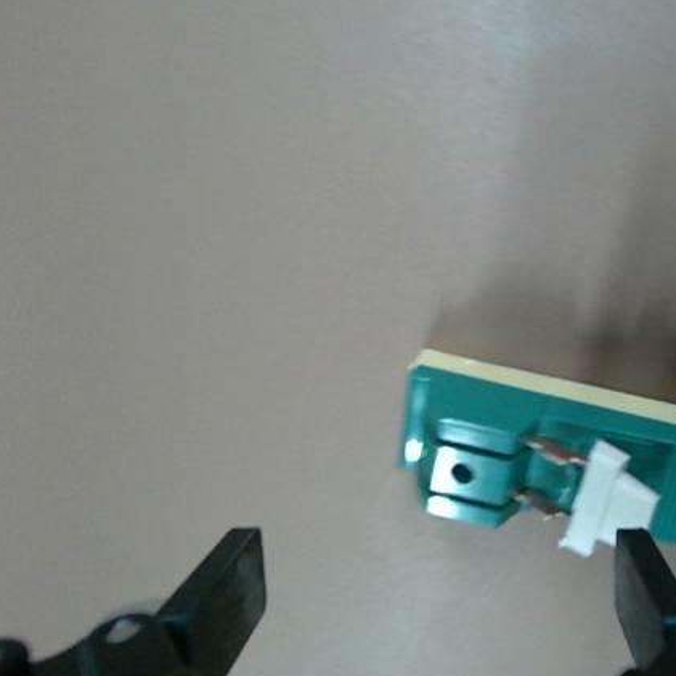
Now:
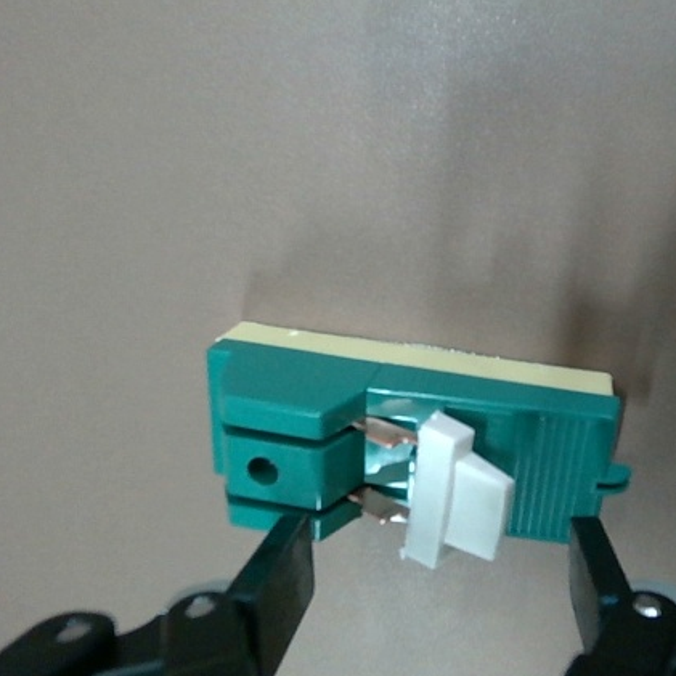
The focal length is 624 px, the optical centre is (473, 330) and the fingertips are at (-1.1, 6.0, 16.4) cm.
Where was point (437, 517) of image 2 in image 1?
[595, 518]
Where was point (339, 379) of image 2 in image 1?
[521, 407]
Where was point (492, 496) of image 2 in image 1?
[641, 507]
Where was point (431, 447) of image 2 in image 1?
[598, 467]
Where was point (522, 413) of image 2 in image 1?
[660, 445]
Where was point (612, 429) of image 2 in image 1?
out of view
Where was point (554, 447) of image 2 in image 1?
out of view
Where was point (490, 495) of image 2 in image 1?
[640, 506]
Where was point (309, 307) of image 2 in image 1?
[482, 341]
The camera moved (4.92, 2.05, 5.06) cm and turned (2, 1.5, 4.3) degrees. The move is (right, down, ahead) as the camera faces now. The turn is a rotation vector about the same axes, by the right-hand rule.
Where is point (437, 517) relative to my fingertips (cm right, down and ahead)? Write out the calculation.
Same point in image 1: (595, 518)
Lens distortion: small
Without the rotation = (595, 518) rotated by (-2, -1.5, -4.3) degrees = (594, 532)
Disparity in x = 594 - 437 = 157 px
Pixels from centre = 594 - 473 = 121 px
Depth = (focal length * move right - pixels from centre * move ahead) / disparity = (624 * 4.92 - 121 * 5.06) / 157 = (3070.08 - 612.26) / 157 = 2457.82 / 157 = 15.7 cm
Right of the camera = (x - centre x) * depth / focal length = (437 - 473) * 15.7 / 624 = -0.9 cm
Down from the camera = (y - centre y) * depth / focal length = (517 - 330) * 15.7 / 624 = 4.7 cm
From the fingertips = (right, down, depth) - fingertips = (-0.9, 4.7, 15.7) - (-1.1, 6.0, 16.4) = (0.2, -1.3, -0.7) cm
Between the fingers? maybe
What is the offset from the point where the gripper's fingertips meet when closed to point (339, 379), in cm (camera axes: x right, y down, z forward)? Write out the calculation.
Same point in image 1: (521, 407)
Lens distortion: small
Without the rotation = (521, 407) rotated by (-2, -1.5, -4.3) degrees = (511, 426)
Disparity in x = 511 - 339 = 172 px
Pixels from centre = 511 - 473 = 38 px
Depth = (focal length * move right - pixels from centre * move ahead) / disparity = (624 * 4.92 - 38 * 5.06) / 172 = (3070.08 - 192.28) / 172 = 2877.8 / 172 = 16.7 cm
Right of the camera = (x - centre x) * depth / focal length = (339 - 473) * 16.7 / 624 = -3.6 cm
Down from the camera = (y - centre y) * depth / focal length = (379 - 330) * 16.7 / 624 = 1.3 cm
From the fingertips = (right, down, depth) - fingertips = (-3.6, 1.3, 16.7) - (-1.1, 6.0, 16.4) = (-2.5, -4.7, 0.3) cm
Between the fingers? no
